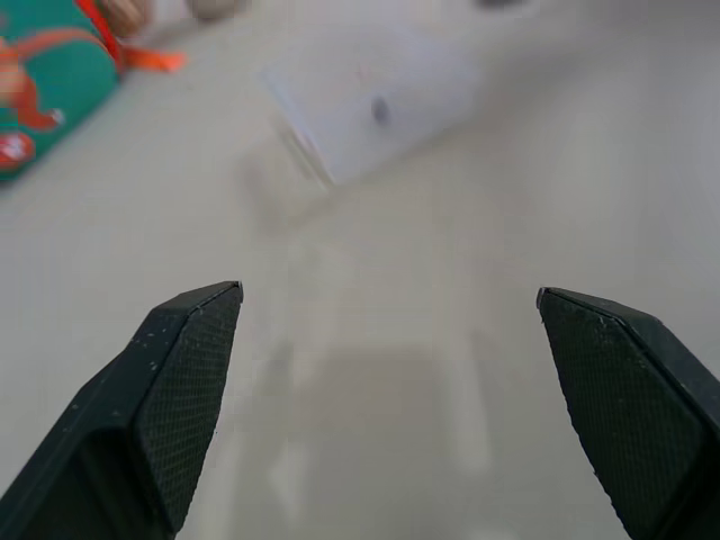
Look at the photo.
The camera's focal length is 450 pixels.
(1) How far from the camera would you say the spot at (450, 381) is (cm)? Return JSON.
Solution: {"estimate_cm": 17.0}
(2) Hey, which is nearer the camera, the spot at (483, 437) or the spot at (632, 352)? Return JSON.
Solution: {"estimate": "spot at (632, 352)"}
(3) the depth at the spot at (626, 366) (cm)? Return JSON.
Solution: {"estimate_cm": 7.1}
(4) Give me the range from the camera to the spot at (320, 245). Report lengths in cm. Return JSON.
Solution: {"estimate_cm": 24.8}
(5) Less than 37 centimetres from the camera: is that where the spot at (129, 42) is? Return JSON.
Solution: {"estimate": false}
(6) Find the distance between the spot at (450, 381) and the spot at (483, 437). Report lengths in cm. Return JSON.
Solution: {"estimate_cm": 2.5}
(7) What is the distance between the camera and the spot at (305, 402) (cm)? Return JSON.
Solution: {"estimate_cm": 18.7}
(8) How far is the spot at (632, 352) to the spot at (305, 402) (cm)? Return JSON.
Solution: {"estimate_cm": 14.1}
